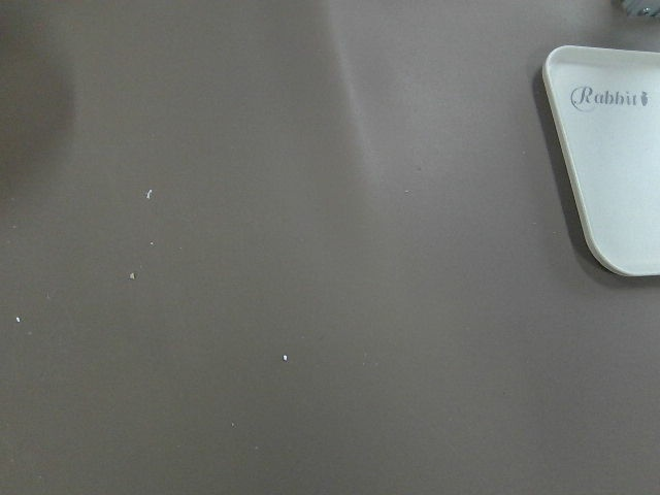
### Give me the direct distance from the surface at (639, 133) to the surface at (584, 156). No need to be exact. Say it as you would aloud.
Seven centimetres.

### What distance is the surface at (310, 441) from the camera at? No need to be exact. Say it as you would aloud.
Thirty centimetres.

### Which one is more in the foreground, the surface at (639, 133) or the surface at (261, 392)?
The surface at (261, 392).

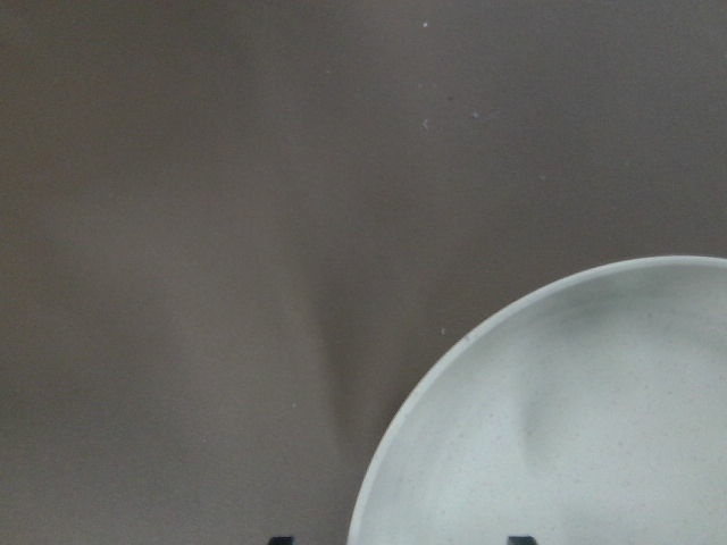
### Give me the direct distance from the surface at (334, 185) to the surface at (658, 396). No need to be exact. Say it as you would aloud.
Thirteen centimetres.

### What distance is the surface at (324, 35) from the camera at? No need to be exact. Say it as you would aloud.
Eighteen centimetres.

